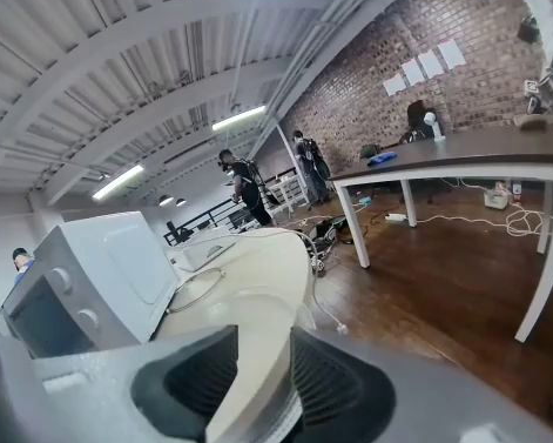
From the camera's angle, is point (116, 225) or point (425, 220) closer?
point (116, 225)

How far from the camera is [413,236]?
1259 mm

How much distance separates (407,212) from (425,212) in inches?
12.65

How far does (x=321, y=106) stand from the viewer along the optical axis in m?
3.137

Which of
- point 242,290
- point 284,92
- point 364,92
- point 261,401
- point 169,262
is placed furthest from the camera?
point 284,92

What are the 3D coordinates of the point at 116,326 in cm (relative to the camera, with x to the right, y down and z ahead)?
(-24.0, 15.1, 17.8)

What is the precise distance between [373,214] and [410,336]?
160.3 centimetres

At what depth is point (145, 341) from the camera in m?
0.202

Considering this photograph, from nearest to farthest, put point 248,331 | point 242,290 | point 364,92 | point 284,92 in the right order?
point 248,331, point 242,290, point 364,92, point 284,92

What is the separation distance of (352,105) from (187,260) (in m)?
3.223

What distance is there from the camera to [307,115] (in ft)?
11.825

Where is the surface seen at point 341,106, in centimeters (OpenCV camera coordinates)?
(111.3, -198.3, 275.0)

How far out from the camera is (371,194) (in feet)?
8.684

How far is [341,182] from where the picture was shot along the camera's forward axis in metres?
1.045

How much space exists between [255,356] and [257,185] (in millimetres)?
2453

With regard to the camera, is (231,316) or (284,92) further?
(284,92)

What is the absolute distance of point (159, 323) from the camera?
0.285 meters

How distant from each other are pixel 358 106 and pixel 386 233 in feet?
7.065

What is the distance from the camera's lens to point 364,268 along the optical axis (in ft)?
4.009

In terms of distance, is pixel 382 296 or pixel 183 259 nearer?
pixel 183 259

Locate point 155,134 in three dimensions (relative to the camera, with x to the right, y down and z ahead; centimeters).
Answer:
(-242.4, -185.2, 303.8)

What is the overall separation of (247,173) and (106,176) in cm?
255.8

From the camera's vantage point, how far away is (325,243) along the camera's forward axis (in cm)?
179.7
